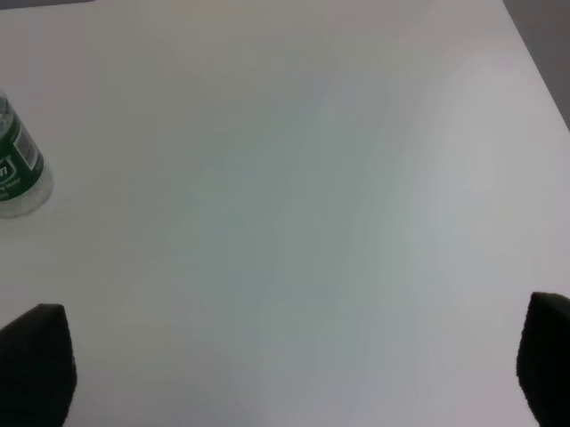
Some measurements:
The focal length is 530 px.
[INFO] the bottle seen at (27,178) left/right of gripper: left
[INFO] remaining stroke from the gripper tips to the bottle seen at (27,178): 28cm
